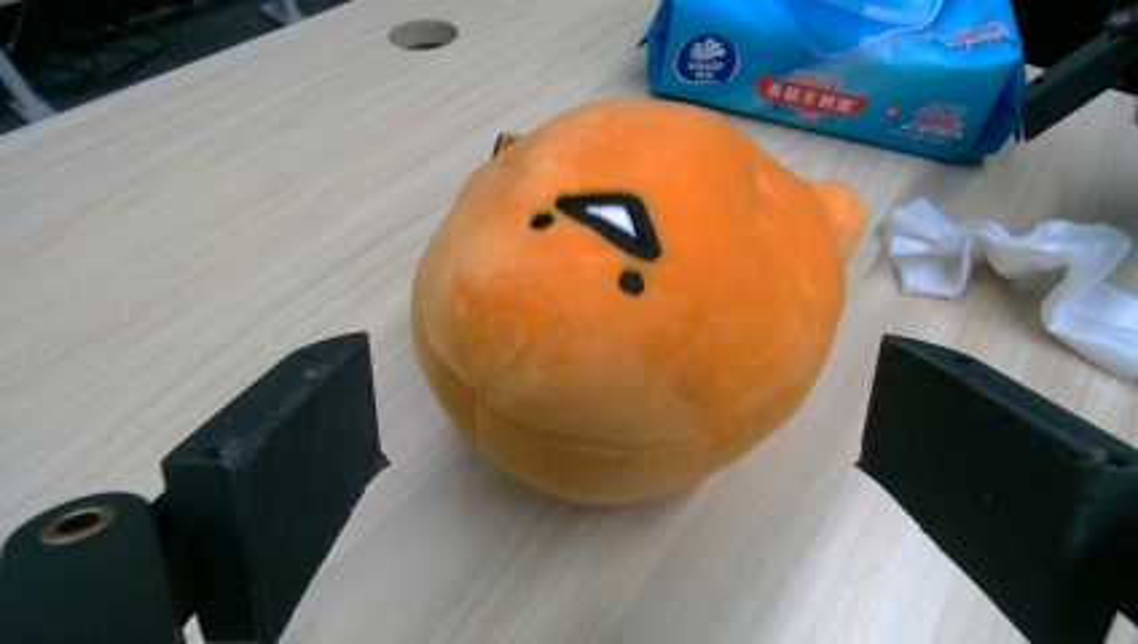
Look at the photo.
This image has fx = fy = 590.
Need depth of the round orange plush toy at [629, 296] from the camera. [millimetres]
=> 131mm
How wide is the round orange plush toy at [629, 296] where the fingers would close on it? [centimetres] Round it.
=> 10cm
